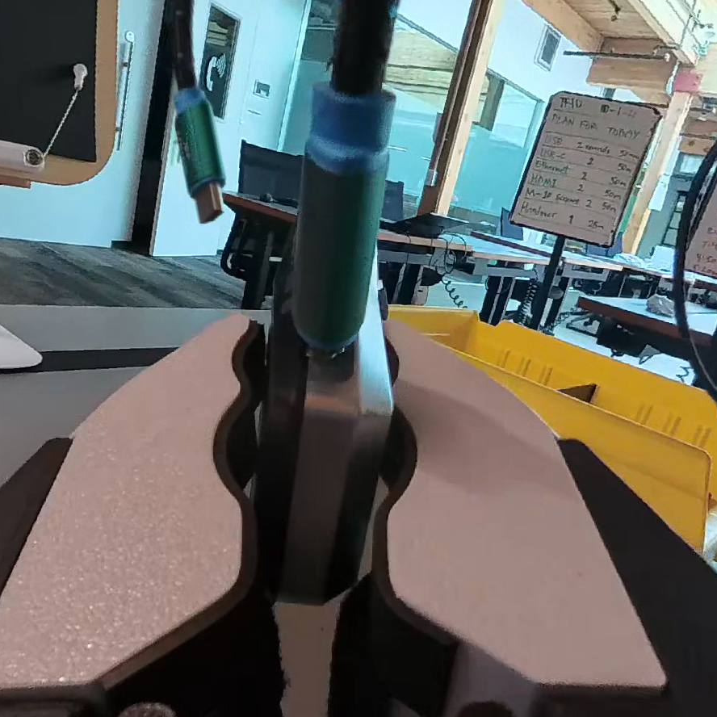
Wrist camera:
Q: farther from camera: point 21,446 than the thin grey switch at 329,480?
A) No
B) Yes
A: B
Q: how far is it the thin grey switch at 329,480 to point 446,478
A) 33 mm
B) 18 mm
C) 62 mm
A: B
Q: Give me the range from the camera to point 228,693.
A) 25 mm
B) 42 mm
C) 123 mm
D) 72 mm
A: D
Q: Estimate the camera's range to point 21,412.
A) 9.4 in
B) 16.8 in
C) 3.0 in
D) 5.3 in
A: B
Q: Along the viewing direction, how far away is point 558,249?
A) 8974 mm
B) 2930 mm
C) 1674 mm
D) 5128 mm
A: C
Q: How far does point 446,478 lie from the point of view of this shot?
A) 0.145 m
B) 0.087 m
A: B
